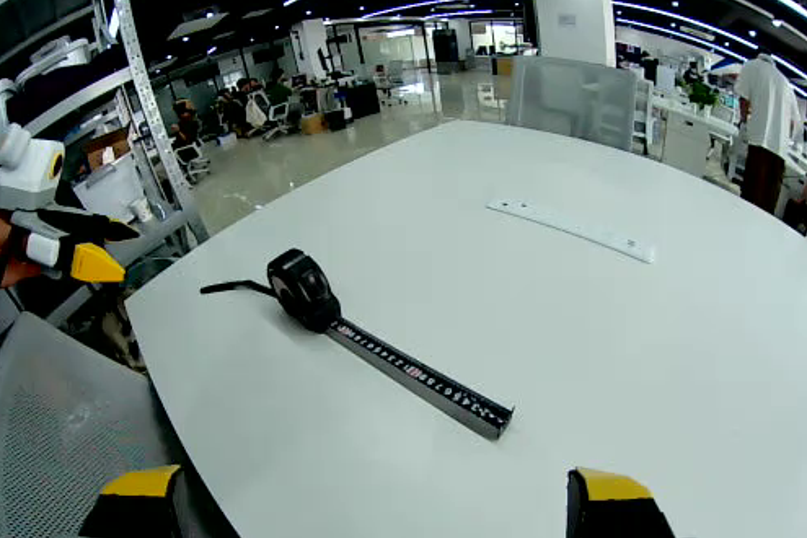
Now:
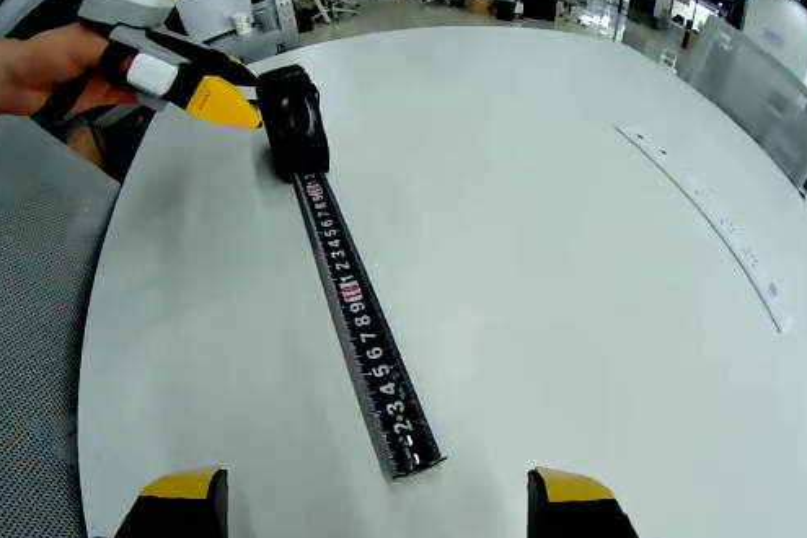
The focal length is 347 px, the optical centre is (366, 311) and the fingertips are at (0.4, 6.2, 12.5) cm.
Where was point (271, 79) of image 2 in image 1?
[278, 267]
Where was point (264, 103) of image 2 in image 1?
[283, 284]
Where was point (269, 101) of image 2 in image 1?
[286, 283]
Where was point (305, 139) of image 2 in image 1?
[322, 302]
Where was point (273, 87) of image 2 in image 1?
[281, 272]
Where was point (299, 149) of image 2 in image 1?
[314, 308]
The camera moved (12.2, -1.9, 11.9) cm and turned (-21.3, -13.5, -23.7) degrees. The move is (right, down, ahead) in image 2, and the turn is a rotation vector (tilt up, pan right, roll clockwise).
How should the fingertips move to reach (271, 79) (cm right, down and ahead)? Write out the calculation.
Match in image 1: (278, 267)
Lens distortion: too large to triangulate
Estimated depth ≈ 21.6 cm
Right of the camera ≈ -7.3 cm
Down from the camera ≈ -17.9 cm
From the fingertips = (right, down, depth) - fingertips = (-7.3, -17.9, 21.6) - (0.4, 6.2, 12.5) = (-7.7, -24.1, 9.1) cm
Would closing now pinch that exact spot? no
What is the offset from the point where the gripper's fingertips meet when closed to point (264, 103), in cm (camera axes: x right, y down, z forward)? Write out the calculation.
Match in image 1: (283, 284)
Lens distortion: too large to triangulate
Estimated depth ≈ 22.5 cm
Right of the camera ≈ -7.8 cm
Down from the camera ≈ -16.1 cm
From the fingertips = (right, down, depth) - fingertips = (-7.8, -16.1, 22.5) - (0.4, 6.2, 12.5) = (-8.2, -22.3, 10.0) cm
Would closing now pinch that exact spot? no
